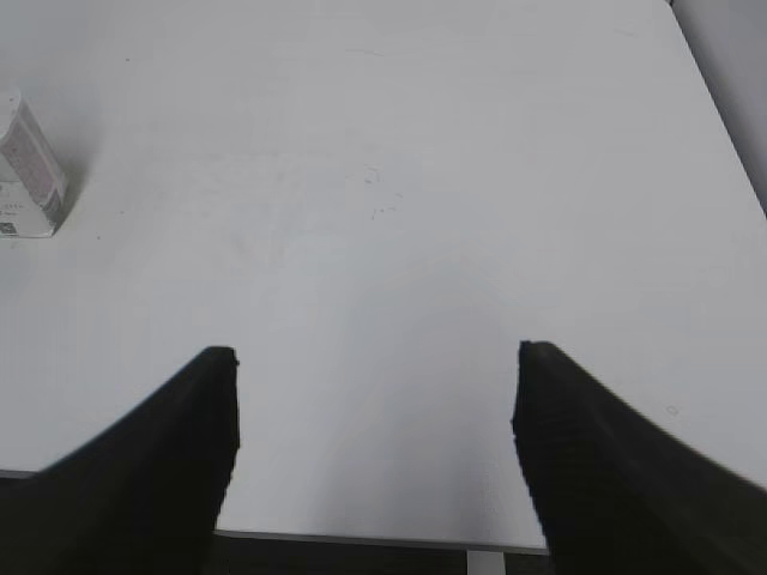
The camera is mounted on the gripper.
Question: What distance lies between the bottle at (26, 168) and the tips of the gripper? Answer in a sentence.
Answer: The bottle at (26, 168) is located 0.372 m from the end effector's fingertips.

